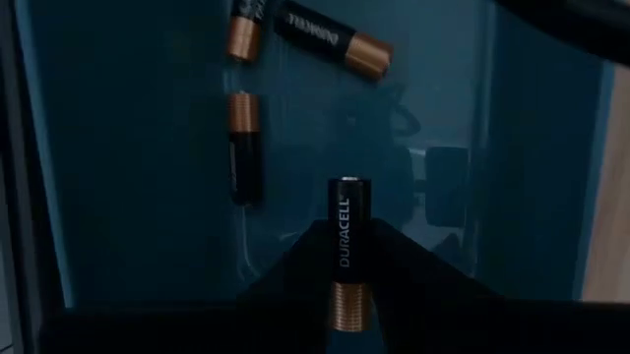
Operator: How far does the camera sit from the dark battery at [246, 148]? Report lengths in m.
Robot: ~0.136 m
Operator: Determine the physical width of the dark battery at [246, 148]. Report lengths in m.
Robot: ~0.013 m
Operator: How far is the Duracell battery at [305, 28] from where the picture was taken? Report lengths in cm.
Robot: ~12.4 cm
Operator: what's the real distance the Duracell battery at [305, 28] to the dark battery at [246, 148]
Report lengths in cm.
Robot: ~5.4 cm
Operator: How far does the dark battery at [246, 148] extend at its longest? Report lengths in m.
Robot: ~0.047 m
